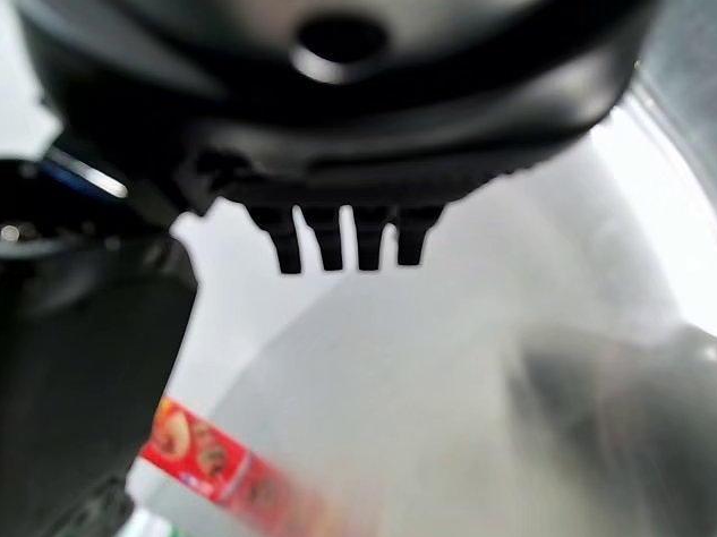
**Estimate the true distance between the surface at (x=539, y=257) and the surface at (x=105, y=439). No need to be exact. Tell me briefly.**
23 centimetres or so.

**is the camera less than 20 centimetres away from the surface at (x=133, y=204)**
Yes.

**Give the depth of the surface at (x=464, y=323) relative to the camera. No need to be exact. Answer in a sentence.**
That's 24 centimetres.

